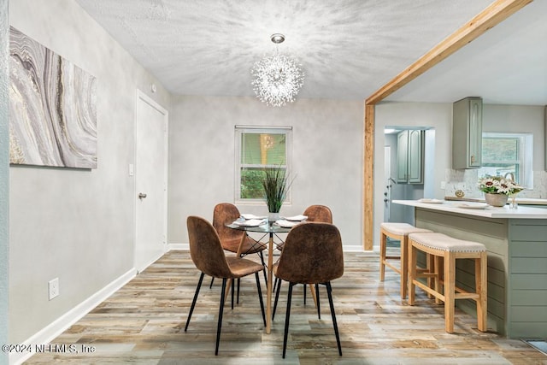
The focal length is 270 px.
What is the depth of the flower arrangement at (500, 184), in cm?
216.4
